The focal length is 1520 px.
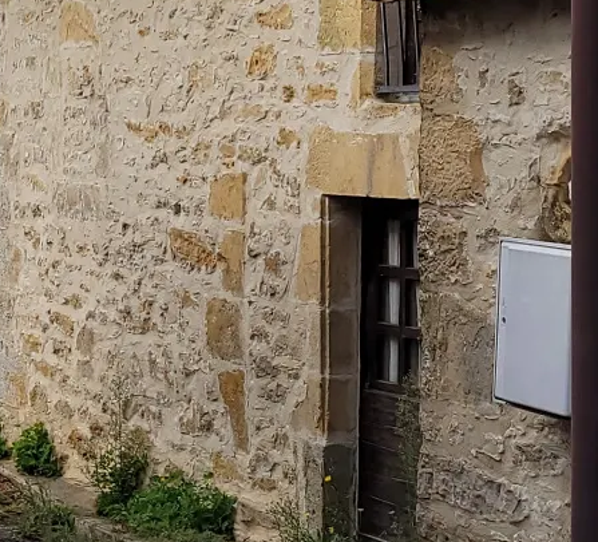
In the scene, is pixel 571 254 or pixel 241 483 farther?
pixel 241 483

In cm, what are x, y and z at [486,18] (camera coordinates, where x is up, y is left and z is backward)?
(86, -64, -513)

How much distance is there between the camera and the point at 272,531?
7451 millimetres

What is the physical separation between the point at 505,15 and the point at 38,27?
5.03 m

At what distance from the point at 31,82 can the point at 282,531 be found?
149 inches

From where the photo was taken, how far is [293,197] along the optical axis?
7264mm

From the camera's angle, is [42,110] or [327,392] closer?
[327,392]

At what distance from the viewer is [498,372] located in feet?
16.2

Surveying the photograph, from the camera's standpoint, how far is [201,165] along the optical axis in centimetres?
792

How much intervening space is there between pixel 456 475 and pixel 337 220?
6.75ft

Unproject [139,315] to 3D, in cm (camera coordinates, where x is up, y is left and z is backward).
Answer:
(-24, 88, -851)

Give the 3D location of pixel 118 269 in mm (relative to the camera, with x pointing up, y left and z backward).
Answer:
(9, 1026, -8719)

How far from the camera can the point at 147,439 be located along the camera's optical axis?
8456mm

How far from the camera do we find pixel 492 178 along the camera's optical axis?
16.8 ft

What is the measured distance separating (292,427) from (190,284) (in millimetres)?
1129

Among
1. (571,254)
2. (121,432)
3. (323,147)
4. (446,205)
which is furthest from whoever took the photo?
(121,432)

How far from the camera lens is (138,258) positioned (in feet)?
28.0

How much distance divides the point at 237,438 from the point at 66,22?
2926 mm

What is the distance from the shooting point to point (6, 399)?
10.3 metres

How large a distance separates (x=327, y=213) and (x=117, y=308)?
2085mm

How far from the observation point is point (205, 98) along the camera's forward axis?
309 inches

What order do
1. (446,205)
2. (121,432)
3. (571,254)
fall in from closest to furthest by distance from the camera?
1. (571,254)
2. (446,205)
3. (121,432)

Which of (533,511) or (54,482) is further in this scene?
(54,482)
